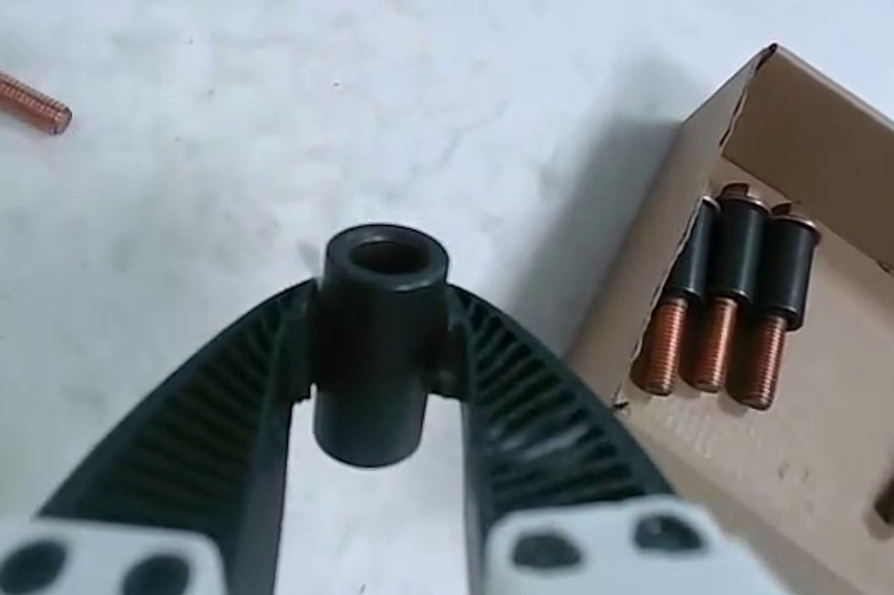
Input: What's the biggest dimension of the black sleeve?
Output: About 4.1 cm
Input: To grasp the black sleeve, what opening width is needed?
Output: About 2.6 cm
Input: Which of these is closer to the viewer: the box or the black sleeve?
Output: The black sleeve
